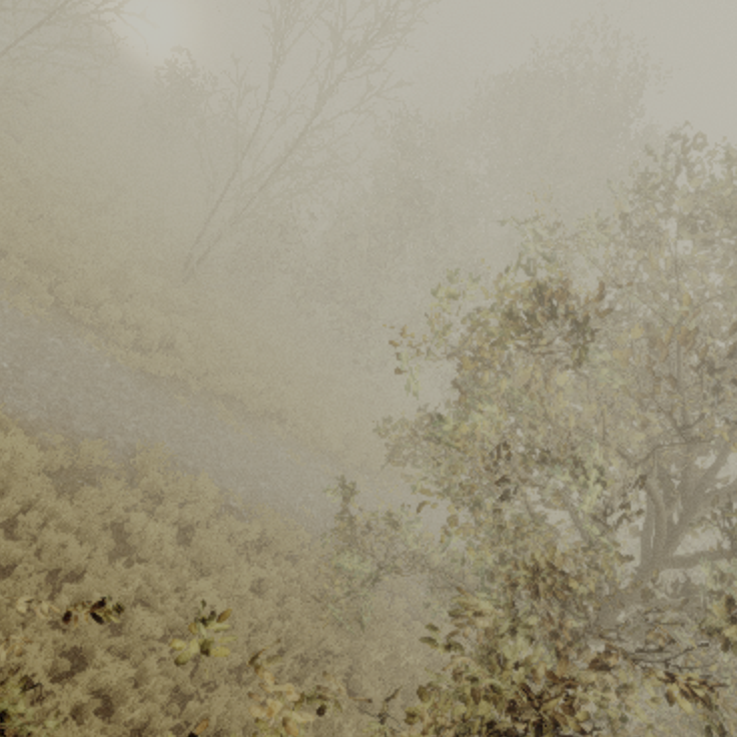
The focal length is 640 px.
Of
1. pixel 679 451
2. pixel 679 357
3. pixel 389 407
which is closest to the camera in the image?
pixel 679 357

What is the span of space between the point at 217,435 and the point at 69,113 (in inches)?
513

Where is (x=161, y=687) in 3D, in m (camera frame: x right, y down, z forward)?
(-2.56, 3.99, 8.03)

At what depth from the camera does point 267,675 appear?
2993mm

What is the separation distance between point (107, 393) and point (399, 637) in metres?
7.38

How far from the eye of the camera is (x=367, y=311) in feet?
71.8

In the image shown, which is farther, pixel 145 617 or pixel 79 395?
pixel 79 395

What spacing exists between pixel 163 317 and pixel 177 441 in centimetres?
349

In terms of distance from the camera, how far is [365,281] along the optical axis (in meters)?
21.6

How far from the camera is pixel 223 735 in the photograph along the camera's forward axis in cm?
854

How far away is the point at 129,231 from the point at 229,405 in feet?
20.0

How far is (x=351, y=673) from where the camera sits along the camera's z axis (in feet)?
37.4

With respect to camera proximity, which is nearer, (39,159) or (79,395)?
(79,395)

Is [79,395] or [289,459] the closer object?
[79,395]

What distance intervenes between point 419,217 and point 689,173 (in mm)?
12182

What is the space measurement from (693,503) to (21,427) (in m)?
10.1

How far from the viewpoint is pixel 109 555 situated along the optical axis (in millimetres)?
9540

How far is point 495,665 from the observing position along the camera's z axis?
4292 mm

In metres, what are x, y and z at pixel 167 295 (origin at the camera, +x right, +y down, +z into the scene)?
(-5.00, -1.81, 16.51)

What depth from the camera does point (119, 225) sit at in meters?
17.9

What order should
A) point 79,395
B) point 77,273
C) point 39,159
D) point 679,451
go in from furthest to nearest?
point 39,159, point 77,273, point 79,395, point 679,451

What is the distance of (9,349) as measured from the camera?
11391mm

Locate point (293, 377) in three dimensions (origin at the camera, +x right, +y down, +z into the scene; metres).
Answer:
(-2.14, 0.29, 18.90)
